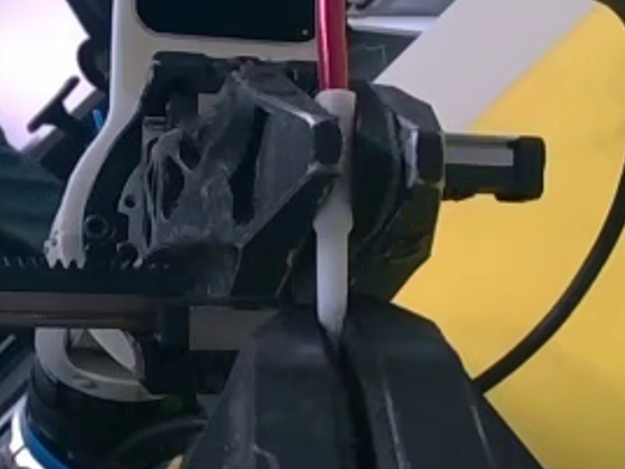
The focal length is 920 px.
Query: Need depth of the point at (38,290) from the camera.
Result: The camera is 12.8 cm from the point at (38,290).
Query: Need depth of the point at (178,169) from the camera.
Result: The camera is 14.7 cm from the point at (178,169).
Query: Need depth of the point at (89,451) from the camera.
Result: The camera is 32.5 cm from the point at (89,451).
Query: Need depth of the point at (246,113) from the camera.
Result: The camera is 10.8 cm from the point at (246,113).
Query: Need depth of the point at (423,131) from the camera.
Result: The camera is 10.0 cm from the point at (423,131).
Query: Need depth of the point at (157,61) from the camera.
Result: The camera is 17.1 cm from the point at (157,61).
